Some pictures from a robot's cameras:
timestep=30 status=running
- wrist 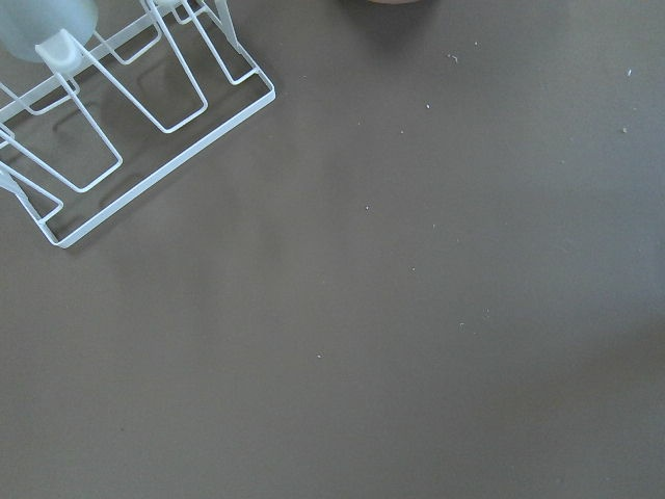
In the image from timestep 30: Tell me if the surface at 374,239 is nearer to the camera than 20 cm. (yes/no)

no

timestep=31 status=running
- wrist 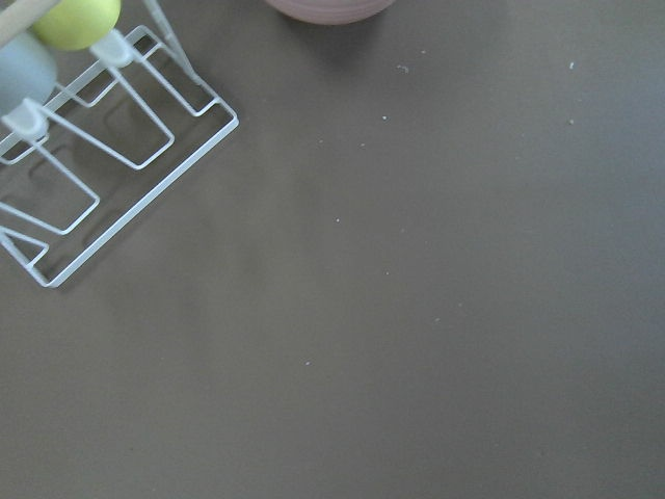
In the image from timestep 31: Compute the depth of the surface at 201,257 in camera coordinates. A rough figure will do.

43 cm

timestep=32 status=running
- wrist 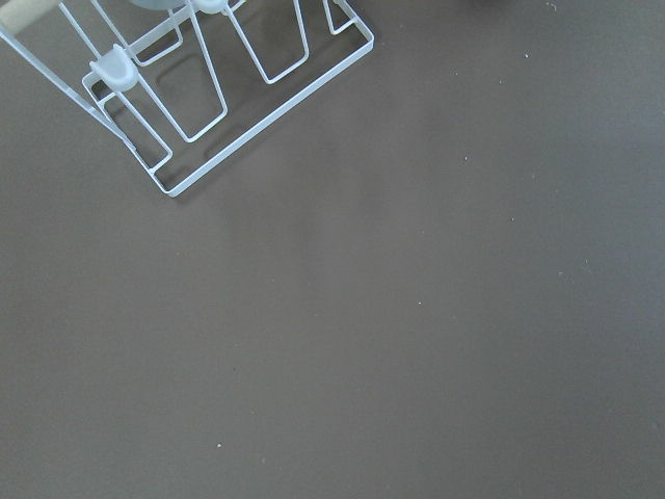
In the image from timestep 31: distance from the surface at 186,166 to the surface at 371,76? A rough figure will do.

19 cm

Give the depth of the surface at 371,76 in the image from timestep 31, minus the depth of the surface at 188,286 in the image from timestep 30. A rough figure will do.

6 cm

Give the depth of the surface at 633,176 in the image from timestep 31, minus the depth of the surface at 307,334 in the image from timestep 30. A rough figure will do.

6 cm

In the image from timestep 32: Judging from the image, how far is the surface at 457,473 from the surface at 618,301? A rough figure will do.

20 cm

